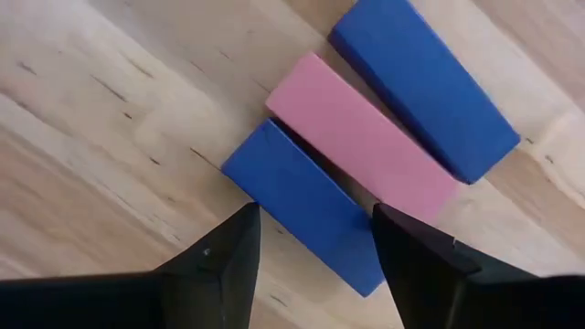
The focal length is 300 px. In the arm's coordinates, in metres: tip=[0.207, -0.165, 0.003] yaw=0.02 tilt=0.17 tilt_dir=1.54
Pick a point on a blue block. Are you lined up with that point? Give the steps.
Blue block: at (306, 219)
Where the gripper would land: (327, 215)
Error right in the picture ≈ -0.008 m
Error up in the picture ≈ -0.002 m
Picture right, in the arm's axes = (cos(yaw), sin(yaw)) = (cos(0.02), sin(0.02)) = (1.000, 0.020)
Picture up, in the arm's axes = (-sin(yaw), cos(yaw)) = (-0.020, 1.000)
Move = error right * picture right + error up * picture up = -0.008 * (1.000, 0.020) + (-0.002) * (-0.020, 1.000) = (-0.008, -0.002) m
New position = tip + move = (0.207, -0.165) + (-0.008, -0.002) = (0.199, -0.167) m
Distance to move = sqrt((-0.008)^2 + (-0.002)^2) = 0.008 m
Lined up (within 0.02 m)? 0.008 < 0.02, so yes
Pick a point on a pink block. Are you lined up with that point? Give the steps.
Pink block: at (361, 146)
Where the gripper would land: (327, 215)
Error right in the picture ≈ 0.011 m
Error up in the picture ≈ 0.025 m
Picture right, in the arm's axes = (cos(yaw), sin(yaw)) = (cos(0.02), sin(0.02)) = (1.000, 0.020)
Picture up, in the arm's axes = (-sin(yaw), cos(yaw)) = (-0.020, 1.000)
Move = error right * picture right + error up * picture up = 0.011 * (1.000, 0.020) + 0.025 * (-0.020, 1.000) = (0.010, 0.025) m
New position = tip + move = (0.207, -0.165) + (0.010, 0.025) = (0.217, -0.140) m
Distance to move = sqrt(0.010^2 + 0.025^2) = 0.027 m
Lined up (within 0.02 m)? 0.027 >= 0.02, so no
